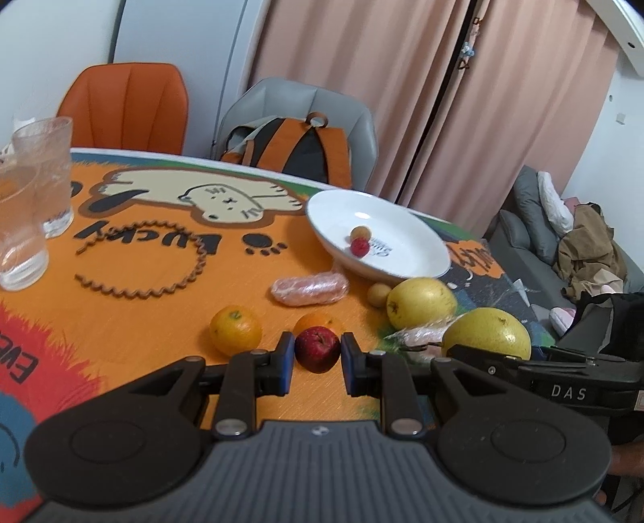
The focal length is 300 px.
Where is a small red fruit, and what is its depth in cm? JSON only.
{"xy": [316, 345], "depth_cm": 13.3}
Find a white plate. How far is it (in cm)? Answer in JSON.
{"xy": [405, 249], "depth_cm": 43.0}
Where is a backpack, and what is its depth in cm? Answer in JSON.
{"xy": [289, 146], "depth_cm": 74.2}
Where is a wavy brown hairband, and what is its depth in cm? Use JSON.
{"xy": [110, 291], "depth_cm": 22.4}
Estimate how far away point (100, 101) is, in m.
0.676
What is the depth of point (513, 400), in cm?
6.1
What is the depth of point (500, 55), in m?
1.153
